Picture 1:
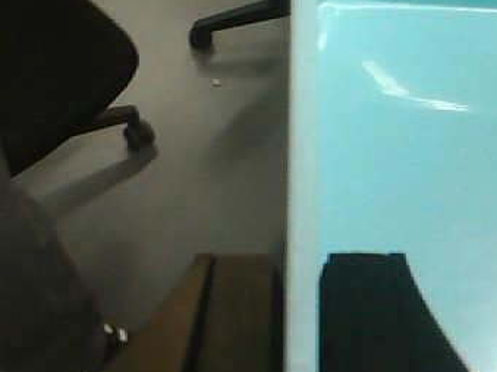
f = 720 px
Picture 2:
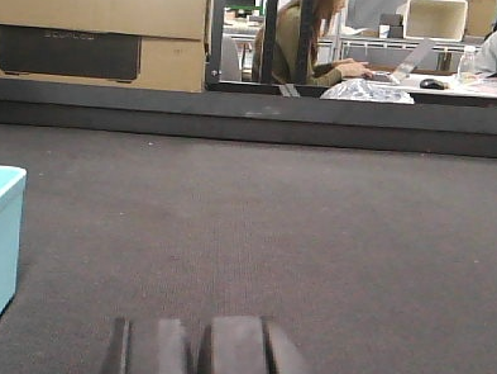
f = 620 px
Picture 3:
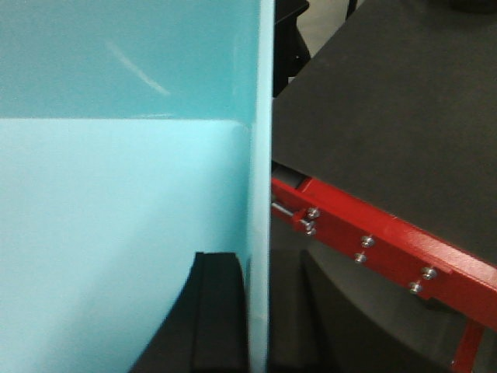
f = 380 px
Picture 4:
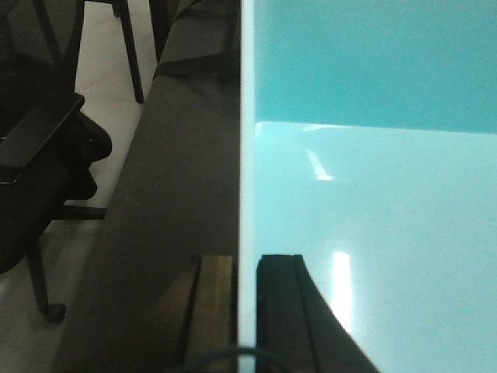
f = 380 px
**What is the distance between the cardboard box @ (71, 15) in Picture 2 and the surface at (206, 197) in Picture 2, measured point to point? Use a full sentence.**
The segment joining the cardboard box @ (71, 15) in Picture 2 and the surface at (206, 197) in Picture 2 has a length of 48 centimeters.

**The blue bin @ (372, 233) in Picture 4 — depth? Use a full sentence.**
The distance between the lens and the blue bin @ (372, 233) in Picture 4 is 21 centimeters.

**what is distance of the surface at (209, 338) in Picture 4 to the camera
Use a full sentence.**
The depth of the surface at (209, 338) in Picture 4 is 8 centimeters.

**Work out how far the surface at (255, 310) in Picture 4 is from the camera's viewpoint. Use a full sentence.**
From where the picture was taken, the surface at (255, 310) in Picture 4 is about 8 centimeters away.

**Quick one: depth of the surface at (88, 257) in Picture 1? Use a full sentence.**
The scene depth at the surface at (88, 257) in Picture 1 is 121 centimeters.

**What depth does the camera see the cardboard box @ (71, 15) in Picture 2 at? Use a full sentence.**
From the look of it, the cardboard box @ (71, 15) in Picture 2 is 104 centimeters from the camera.

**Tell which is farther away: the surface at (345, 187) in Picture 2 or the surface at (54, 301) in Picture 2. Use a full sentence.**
Between the surface at (345, 187) in Picture 2 and the surface at (54, 301) in Picture 2, the greater distance from the camera belongs to the surface at (345, 187) in Picture 2.

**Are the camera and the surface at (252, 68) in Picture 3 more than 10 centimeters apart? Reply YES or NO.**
YES

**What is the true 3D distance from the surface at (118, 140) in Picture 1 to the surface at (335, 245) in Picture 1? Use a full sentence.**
The real-world distance between the surface at (118, 140) in Picture 1 and the surface at (335, 245) in Picture 1 is approximately 117 centimeters.

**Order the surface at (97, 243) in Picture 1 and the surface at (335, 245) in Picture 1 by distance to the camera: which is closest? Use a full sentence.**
In the comparison between the surface at (97, 243) in Picture 1 and the surface at (335, 245) in Picture 1, the closer to the camera is the surface at (335, 245) in Picture 1.

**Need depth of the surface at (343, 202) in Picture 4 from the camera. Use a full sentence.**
The surface at (343, 202) in Picture 4 sits 22 centimeters from the camera.

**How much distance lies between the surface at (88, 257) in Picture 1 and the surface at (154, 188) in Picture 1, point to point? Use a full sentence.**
As the crow flies, the surface at (88, 257) in Picture 1 to the surface at (154, 188) in Picture 1 is 16 centimeters.

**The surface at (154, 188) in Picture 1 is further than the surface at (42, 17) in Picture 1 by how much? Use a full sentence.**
The depth of the surface at (154, 188) in Picture 1 exceeds that of the surface at (42, 17) in Picture 1 by 29 centimeters.

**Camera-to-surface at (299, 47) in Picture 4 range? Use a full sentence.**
The z-distance from the camera to the surface at (299, 47) in Picture 4 is 21 centimeters.

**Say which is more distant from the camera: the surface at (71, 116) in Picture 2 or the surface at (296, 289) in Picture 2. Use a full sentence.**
From the camera's viewpoint, the farther of the surface at (71, 116) in Picture 2 and the surface at (296, 289) in Picture 2 is the surface at (71, 116) in Picture 2.

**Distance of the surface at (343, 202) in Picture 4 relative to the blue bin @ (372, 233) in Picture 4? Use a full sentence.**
The real-world distance between the blue bin @ (372, 233) in Picture 4 and the surface at (343, 202) in Picture 4 is approximately 2 centimeters.

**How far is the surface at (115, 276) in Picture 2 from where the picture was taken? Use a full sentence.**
Along the camera's viewing axis, the surface at (115, 276) in Picture 2 is 53 centimeters out.

